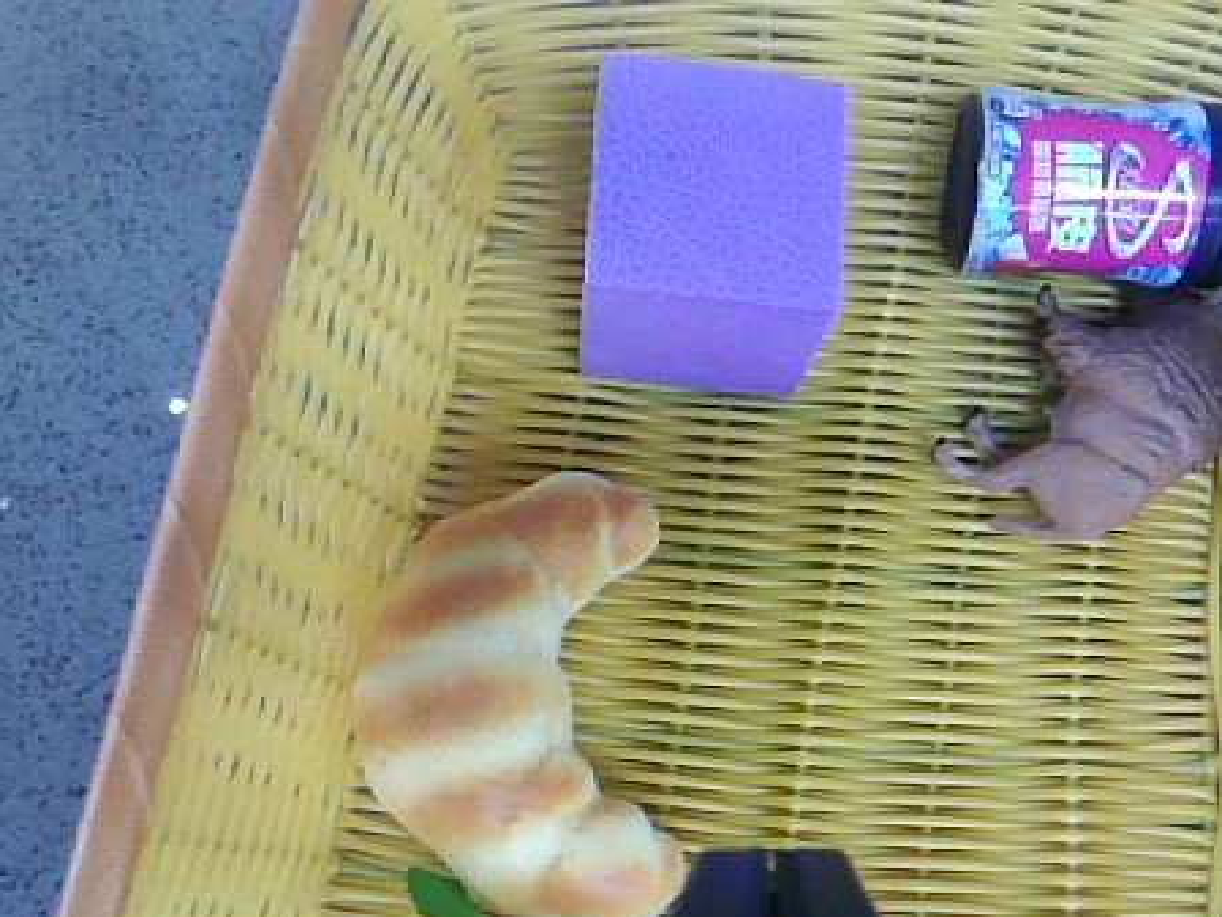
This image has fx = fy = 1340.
### If a spotlight sweeping sideways lit the croissant at (472, 760) first and then the purple block at (714, 246), which way was it moving, right or left?
right

### Is there more horizontal room between the brown toy animal at (1149, 387) and the left edge of the photo than between it and the right edge?
yes

### Sweeping the small jar at (1149, 191) farther from the purple block at (714, 246): fingers go on which side of the small jar at (1149, 191), left or right, in the camera view?
left

### Using column numbers that increase to the right, is the column of the brown toy animal at (1149, 387) the bigger number compared with the croissant at (472, 760)?
yes

